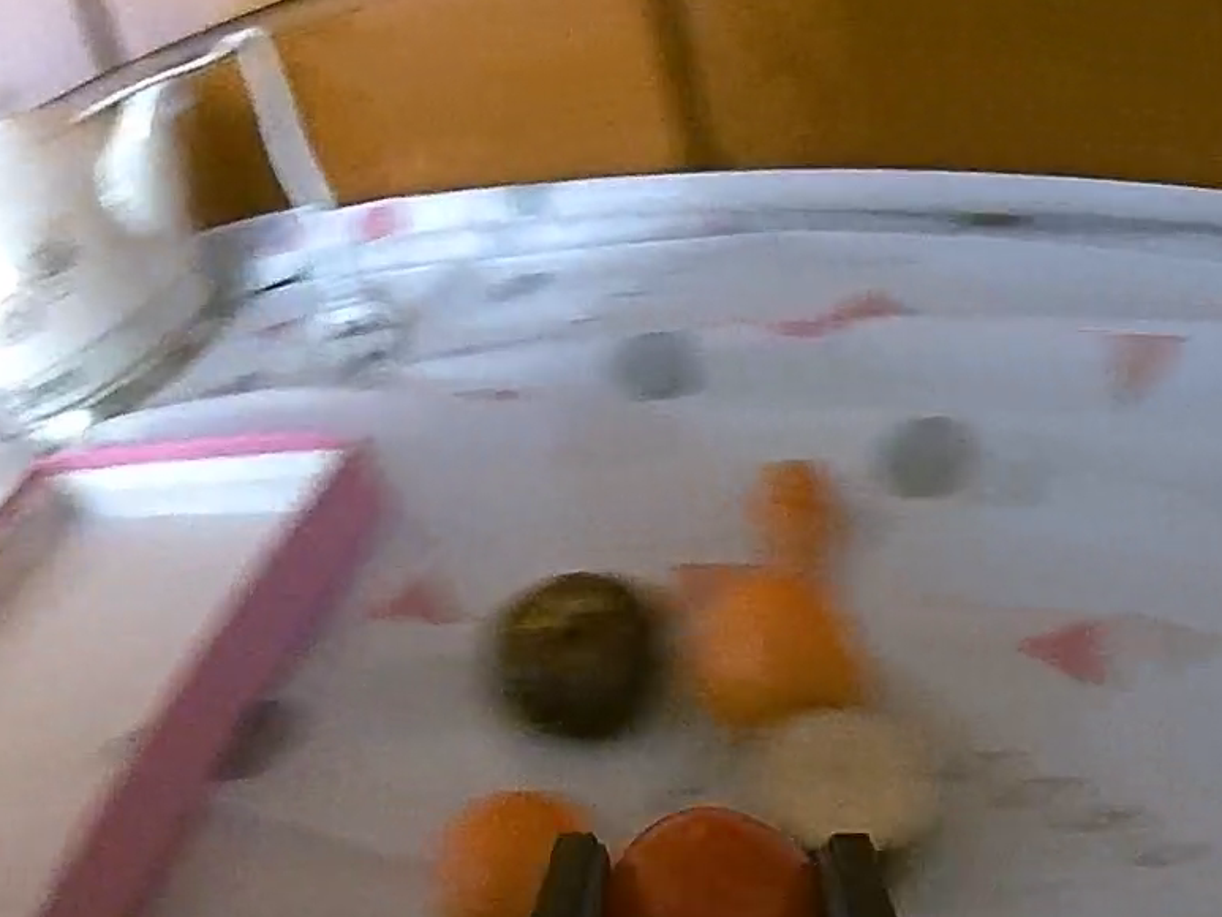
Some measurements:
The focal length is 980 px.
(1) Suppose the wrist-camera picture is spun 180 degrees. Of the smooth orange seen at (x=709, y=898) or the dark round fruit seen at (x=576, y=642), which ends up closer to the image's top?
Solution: the smooth orange
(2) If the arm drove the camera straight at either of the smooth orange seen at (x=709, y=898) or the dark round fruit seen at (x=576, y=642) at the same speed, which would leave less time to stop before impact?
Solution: the smooth orange
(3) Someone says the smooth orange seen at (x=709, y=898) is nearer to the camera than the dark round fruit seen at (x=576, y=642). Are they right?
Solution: yes
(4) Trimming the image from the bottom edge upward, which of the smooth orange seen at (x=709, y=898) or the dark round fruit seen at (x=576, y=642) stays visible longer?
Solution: the dark round fruit
